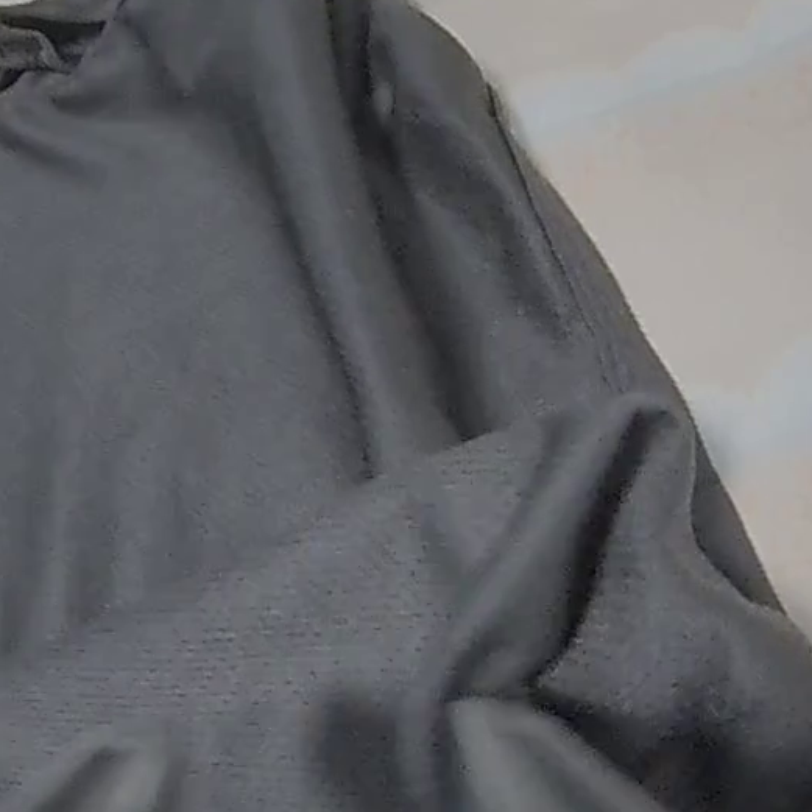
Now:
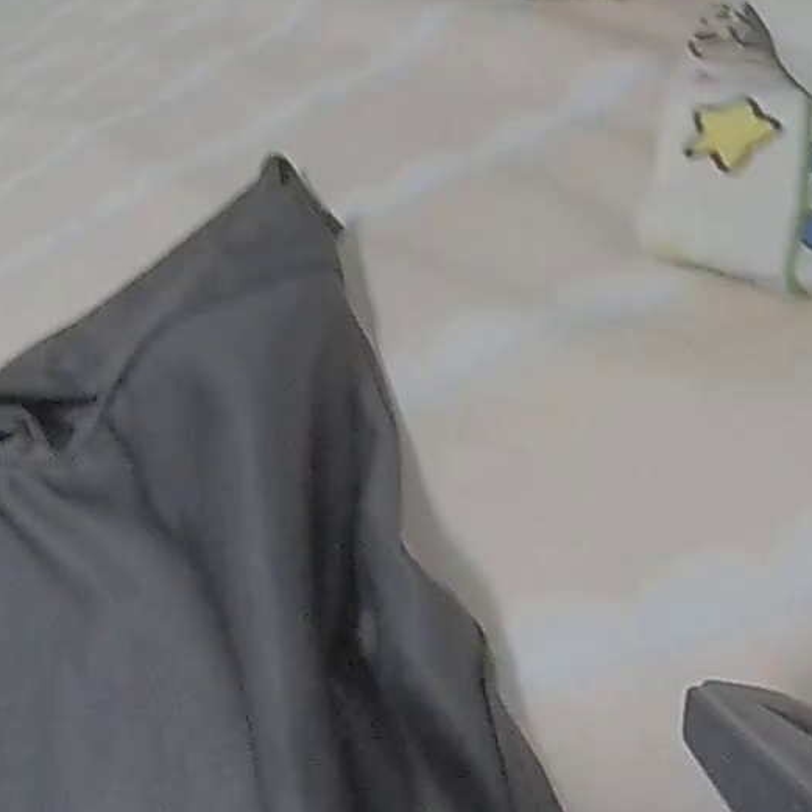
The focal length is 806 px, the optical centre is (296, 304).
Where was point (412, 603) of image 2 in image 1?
[424, 58]
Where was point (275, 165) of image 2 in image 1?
out of view
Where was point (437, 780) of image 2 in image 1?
[456, 205]
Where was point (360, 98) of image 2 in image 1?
out of view
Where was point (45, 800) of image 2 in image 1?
[56, 340]
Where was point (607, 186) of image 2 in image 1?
out of view
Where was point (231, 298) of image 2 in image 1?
out of view
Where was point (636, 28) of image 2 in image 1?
out of view
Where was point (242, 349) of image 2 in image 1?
out of view
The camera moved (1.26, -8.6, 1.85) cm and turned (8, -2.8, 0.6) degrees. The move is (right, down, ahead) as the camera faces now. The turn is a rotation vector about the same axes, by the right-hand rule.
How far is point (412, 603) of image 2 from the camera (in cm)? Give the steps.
Same point in image 1: (424, 58)
Lens distortion: too large to triangulate
Depth ≈ 15.0 cm
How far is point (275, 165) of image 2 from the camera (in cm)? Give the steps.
Same point in image 1: out of view, so can't triangulate
Depth ≈ 27.7 cm
